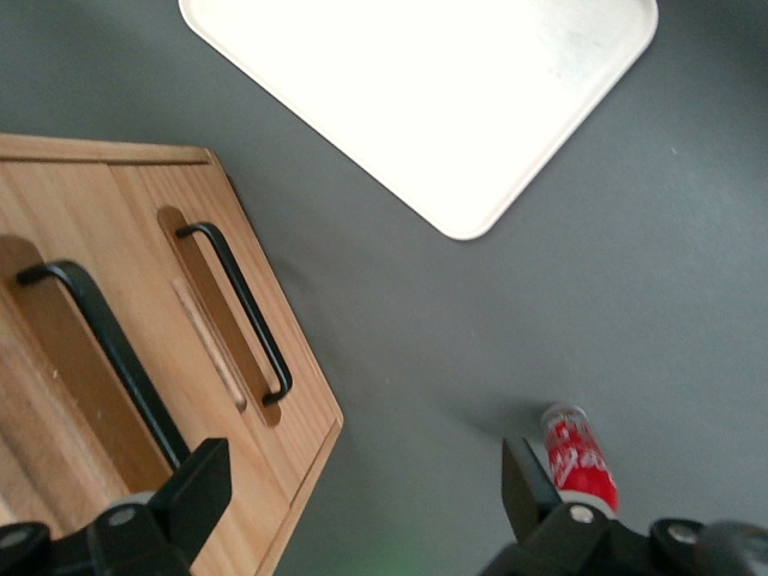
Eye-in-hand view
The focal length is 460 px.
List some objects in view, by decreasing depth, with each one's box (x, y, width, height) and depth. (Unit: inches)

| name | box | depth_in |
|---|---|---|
| white rectangular board | [180, 0, 478, 240] | 17.4 |
| red Coca-Cola bottle | [541, 403, 78, 113] | 16.0 |
| wooden drawer cabinet | [0, 136, 342, 439] | 9.3 |

